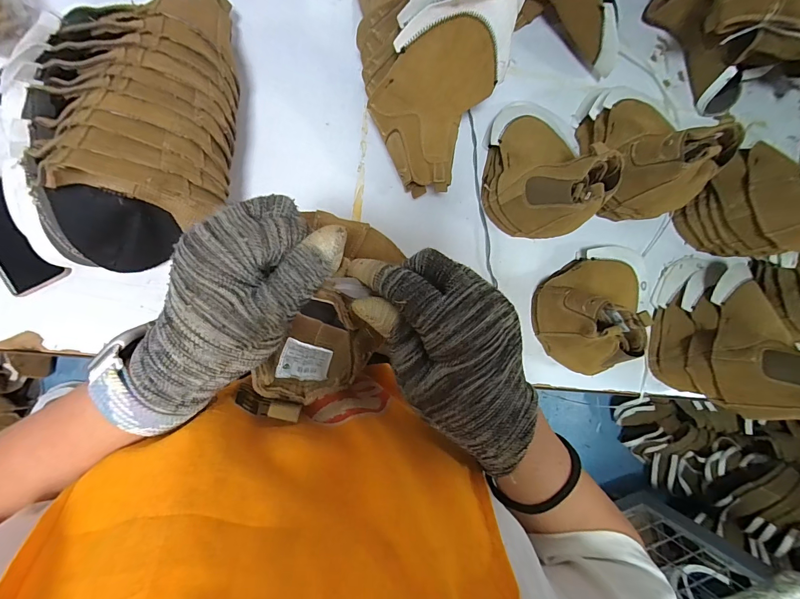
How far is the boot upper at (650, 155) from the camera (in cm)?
58.3
